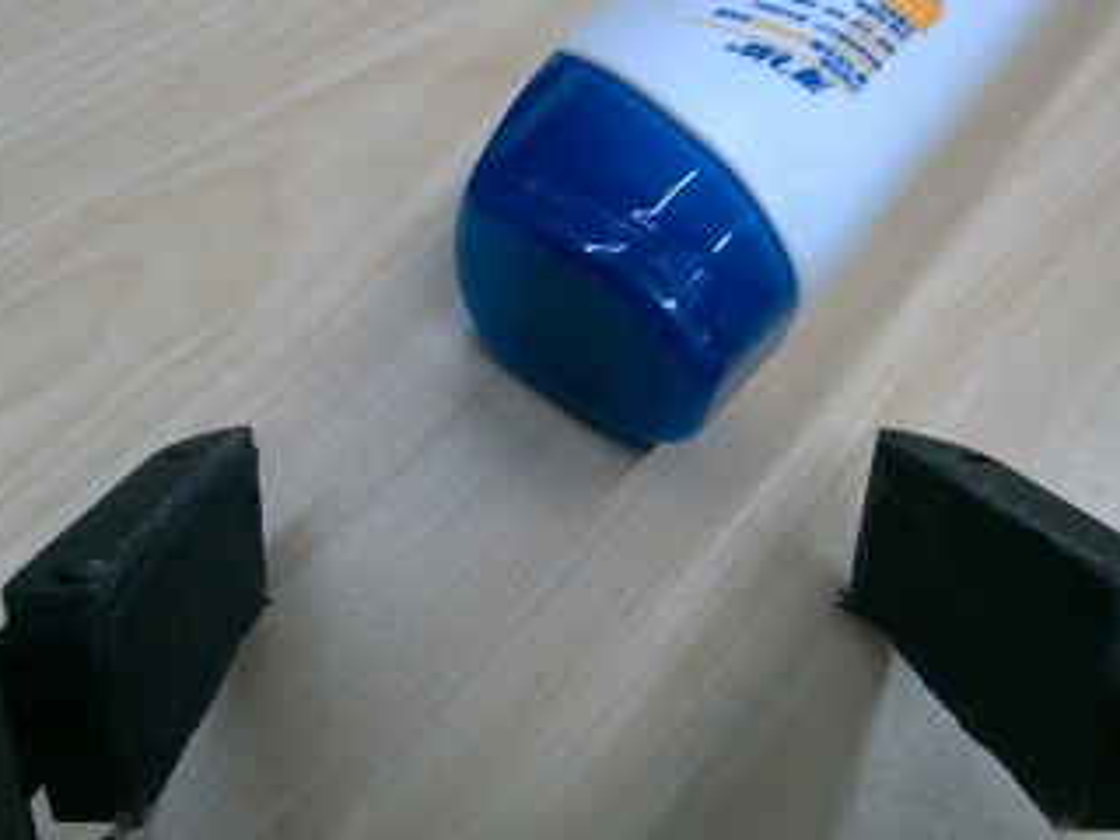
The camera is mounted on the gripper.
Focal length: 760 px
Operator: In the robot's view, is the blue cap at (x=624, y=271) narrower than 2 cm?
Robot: no
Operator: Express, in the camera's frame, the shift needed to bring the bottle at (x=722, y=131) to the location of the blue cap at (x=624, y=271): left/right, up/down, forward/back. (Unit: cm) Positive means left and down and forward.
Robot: 1.3, 1.9, -0.4
